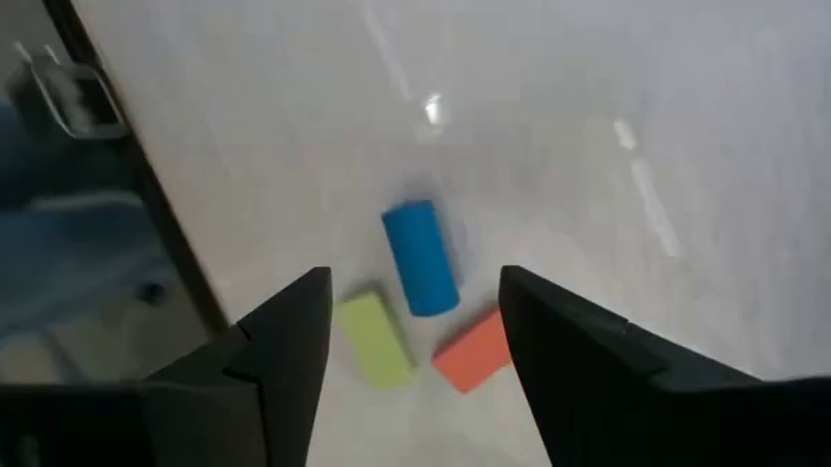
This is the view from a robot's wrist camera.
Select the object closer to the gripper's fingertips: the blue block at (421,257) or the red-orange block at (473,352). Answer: The blue block
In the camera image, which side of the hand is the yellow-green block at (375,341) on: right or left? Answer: Left
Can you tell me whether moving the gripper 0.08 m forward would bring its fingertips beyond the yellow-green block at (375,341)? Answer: Nope
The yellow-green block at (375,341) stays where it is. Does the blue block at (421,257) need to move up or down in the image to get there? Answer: Down
